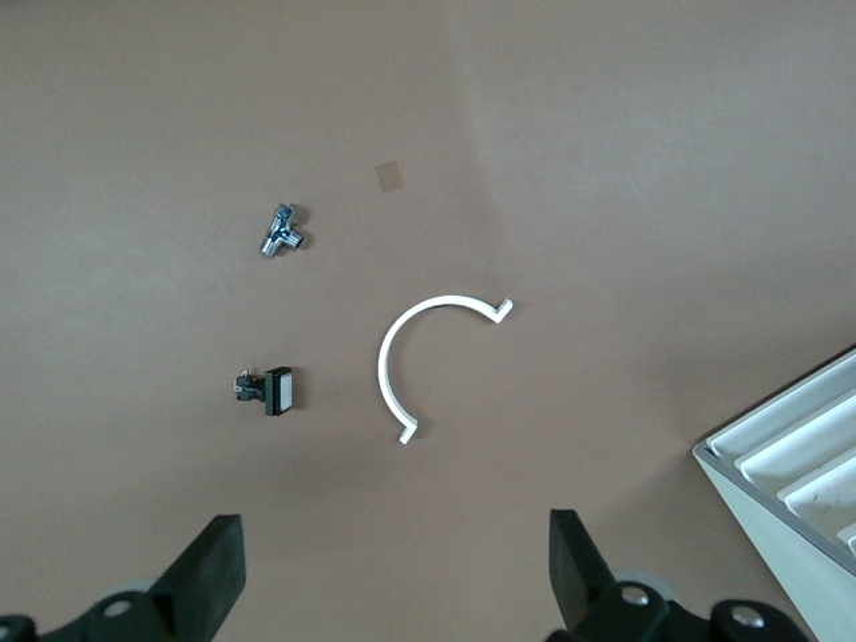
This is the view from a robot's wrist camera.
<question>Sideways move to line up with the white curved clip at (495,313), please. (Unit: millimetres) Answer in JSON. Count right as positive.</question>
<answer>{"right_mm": 78}</answer>
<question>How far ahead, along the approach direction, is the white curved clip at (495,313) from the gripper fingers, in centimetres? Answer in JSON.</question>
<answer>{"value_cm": 40.2}</answer>
